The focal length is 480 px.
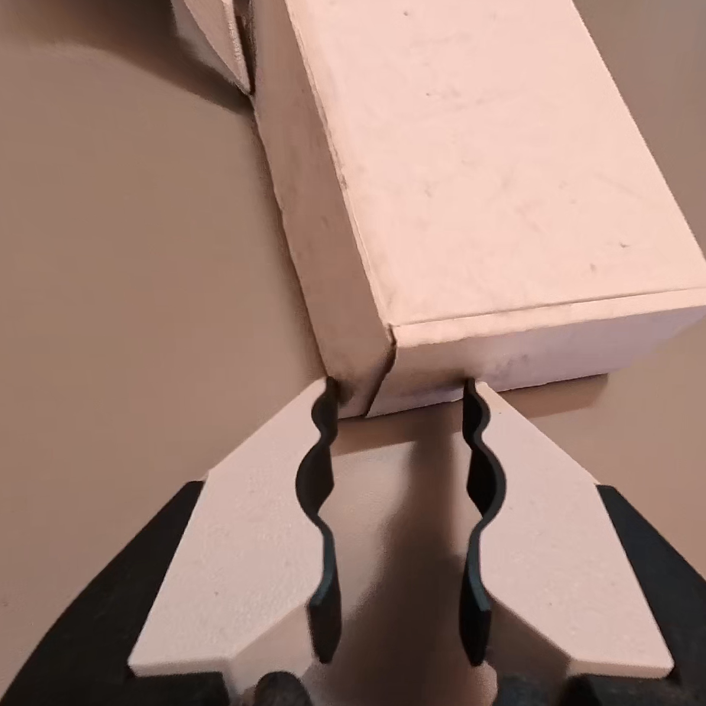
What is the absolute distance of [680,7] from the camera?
310mm

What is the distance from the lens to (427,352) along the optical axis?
11.7 cm

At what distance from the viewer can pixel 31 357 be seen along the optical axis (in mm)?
153

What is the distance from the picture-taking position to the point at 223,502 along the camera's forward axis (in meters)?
0.09

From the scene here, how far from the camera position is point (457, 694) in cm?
12.2

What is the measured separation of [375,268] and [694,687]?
0.10 metres

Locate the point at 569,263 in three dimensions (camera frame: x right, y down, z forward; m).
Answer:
(0.060, -0.024, 0.131)

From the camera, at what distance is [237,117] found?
0.21 metres

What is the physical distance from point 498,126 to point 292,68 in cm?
6.4

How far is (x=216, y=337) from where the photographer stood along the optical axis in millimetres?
165

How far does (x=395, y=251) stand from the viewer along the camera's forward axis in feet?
0.41

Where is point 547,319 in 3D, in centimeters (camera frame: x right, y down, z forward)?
(5.1, -0.8, 12.1)

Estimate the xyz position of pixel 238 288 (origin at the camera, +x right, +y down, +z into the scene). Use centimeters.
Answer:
(-3.8, -2.0, 17.5)

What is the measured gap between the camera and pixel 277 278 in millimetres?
179

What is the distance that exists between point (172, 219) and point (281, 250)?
1.49 inches
